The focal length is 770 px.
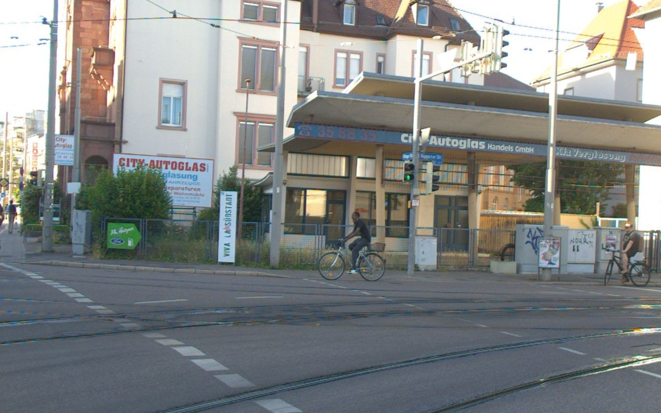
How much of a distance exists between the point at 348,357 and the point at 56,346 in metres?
3.19

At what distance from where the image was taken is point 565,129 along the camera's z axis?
85.5ft

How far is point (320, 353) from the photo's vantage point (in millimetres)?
8597

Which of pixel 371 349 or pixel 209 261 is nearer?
pixel 371 349

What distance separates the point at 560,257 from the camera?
25.3m

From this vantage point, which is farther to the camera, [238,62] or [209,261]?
[238,62]

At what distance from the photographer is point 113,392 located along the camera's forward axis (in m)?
6.36

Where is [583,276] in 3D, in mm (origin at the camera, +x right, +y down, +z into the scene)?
(7844, 2071, 23876)

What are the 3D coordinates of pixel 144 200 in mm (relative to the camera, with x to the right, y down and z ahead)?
(-5820, -188, 24155)

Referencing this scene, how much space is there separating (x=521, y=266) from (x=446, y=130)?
4.86 metres

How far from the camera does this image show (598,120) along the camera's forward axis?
25822 mm

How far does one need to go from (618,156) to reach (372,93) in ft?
31.1

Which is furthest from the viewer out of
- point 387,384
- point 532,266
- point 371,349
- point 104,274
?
point 532,266

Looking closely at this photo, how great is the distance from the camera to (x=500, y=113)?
80.5 ft

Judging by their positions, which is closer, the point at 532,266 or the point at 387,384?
the point at 387,384

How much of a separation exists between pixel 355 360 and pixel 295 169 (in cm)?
2679

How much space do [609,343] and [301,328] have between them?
13.6 ft

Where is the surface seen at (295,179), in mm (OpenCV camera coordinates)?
(-1596, -1143, 35119)

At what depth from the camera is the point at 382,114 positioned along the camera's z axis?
2370cm

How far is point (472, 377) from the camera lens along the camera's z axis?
7.67 meters

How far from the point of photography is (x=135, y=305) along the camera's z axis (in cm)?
1257

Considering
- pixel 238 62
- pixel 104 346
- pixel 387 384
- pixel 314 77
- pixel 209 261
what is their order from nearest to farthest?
pixel 387 384
pixel 104 346
pixel 209 261
pixel 238 62
pixel 314 77

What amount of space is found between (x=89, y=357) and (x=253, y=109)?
35.1 meters
